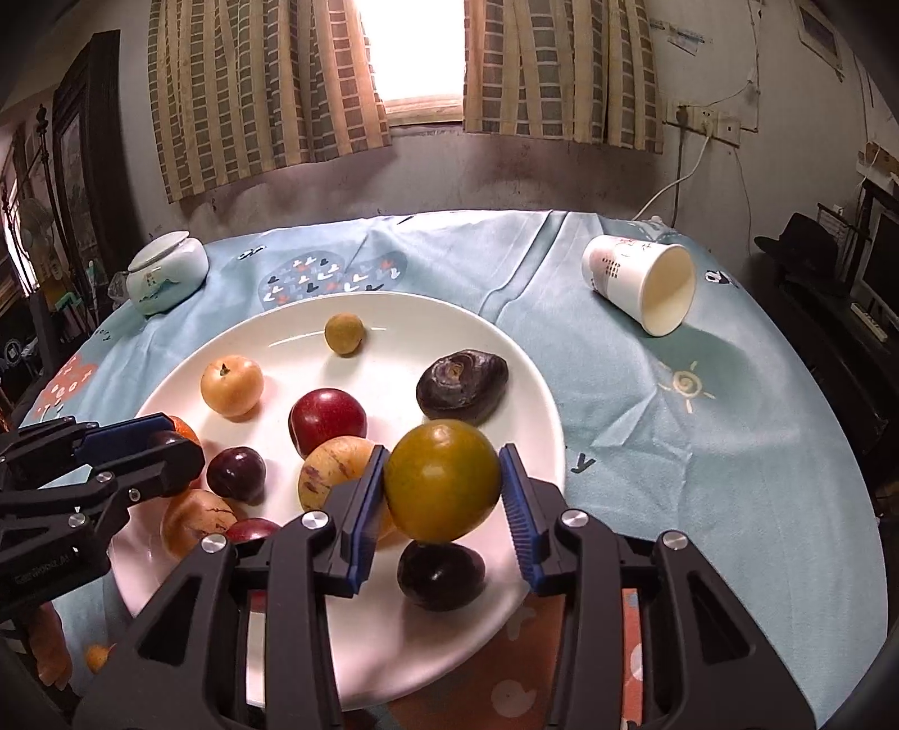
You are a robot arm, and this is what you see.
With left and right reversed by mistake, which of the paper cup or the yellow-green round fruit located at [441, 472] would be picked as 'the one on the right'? the yellow-green round fruit
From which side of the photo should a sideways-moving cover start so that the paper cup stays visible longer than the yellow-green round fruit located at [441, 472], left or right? left
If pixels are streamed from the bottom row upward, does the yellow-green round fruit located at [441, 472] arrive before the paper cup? yes
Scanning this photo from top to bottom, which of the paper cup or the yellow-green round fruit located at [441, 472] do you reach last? the yellow-green round fruit
